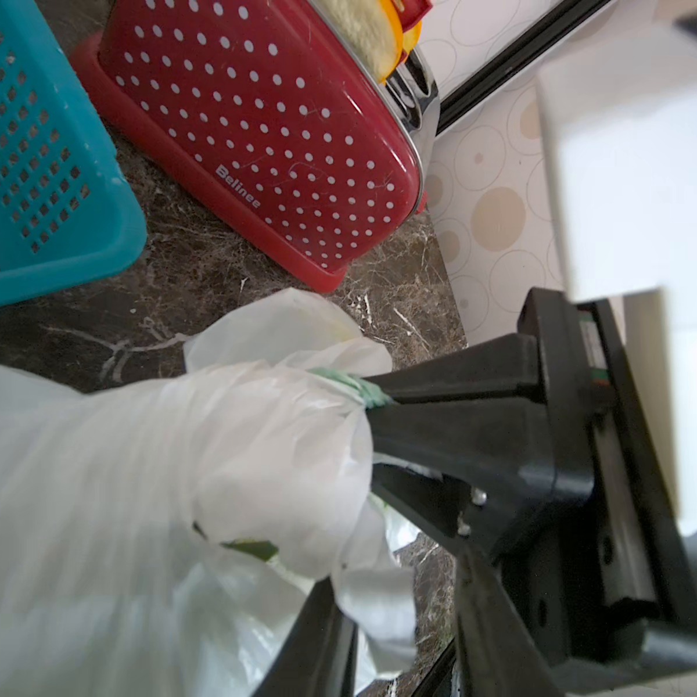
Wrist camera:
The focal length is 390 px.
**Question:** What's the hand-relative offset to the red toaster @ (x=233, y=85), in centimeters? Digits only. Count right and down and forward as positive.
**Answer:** [-12.6, -12.0, 27.6]

